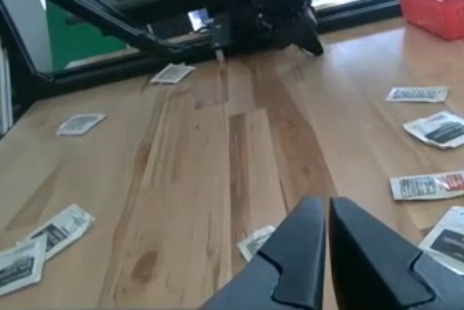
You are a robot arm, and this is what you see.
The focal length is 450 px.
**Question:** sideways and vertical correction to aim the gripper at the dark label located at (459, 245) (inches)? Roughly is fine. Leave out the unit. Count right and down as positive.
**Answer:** 4, 4

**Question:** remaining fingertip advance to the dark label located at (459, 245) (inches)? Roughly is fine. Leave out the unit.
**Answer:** 6

